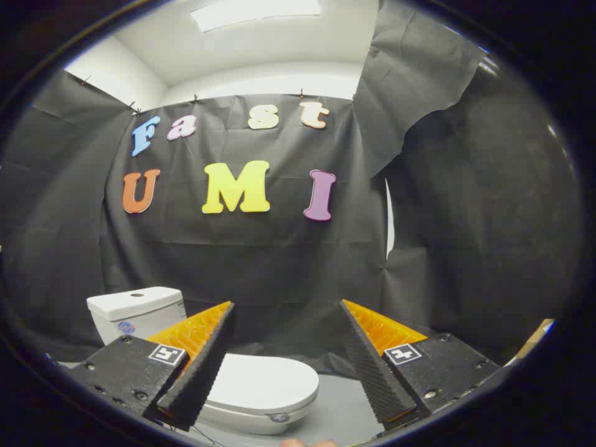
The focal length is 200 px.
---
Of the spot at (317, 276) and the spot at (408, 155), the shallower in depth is the spot at (408, 155).
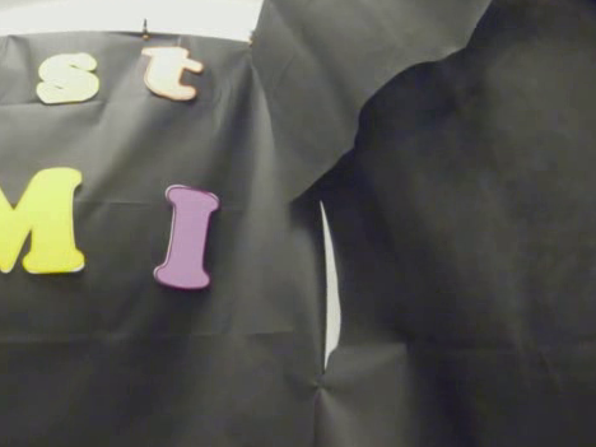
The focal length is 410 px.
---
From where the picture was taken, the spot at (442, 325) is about 675 mm away.
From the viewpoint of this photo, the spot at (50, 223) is 914 mm away.
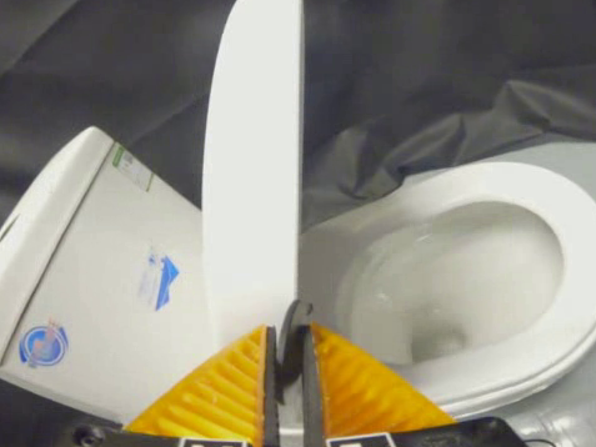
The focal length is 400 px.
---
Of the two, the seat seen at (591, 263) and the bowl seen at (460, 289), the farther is the bowl.
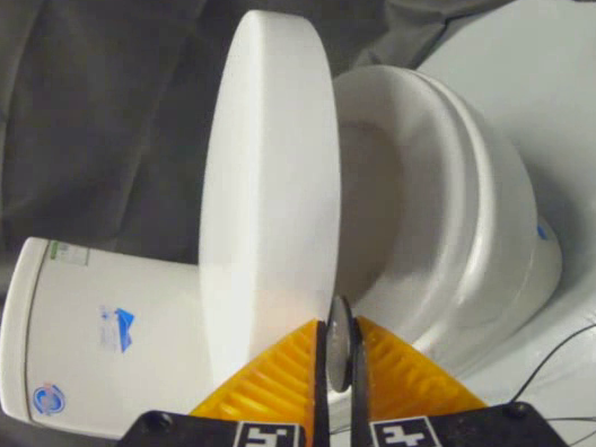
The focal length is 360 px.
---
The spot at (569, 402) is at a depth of 365 mm.
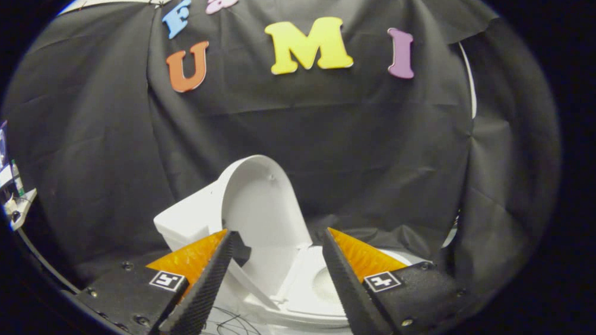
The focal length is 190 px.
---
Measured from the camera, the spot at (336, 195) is 1143 mm away.
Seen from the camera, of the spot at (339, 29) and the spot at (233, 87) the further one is the spot at (233, 87).
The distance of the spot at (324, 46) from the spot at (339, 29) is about 137 mm.
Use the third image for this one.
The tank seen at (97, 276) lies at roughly 390 mm from the camera.
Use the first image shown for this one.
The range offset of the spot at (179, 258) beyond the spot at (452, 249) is 522 mm.
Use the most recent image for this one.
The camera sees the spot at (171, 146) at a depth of 1049 mm.
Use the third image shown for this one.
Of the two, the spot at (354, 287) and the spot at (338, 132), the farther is the spot at (338, 132).
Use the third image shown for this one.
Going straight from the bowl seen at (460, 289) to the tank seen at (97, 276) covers 494 mm.
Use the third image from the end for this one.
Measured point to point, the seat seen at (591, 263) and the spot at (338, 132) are 877 mm apart.
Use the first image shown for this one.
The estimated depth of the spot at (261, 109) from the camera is 1099 mm.
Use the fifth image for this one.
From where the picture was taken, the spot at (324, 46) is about 703 mm away.
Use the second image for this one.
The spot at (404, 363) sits 749 mm from the camera.
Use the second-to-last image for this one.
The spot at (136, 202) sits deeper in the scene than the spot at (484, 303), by 837 mm.
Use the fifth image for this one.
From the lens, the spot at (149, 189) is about 982 mm away.
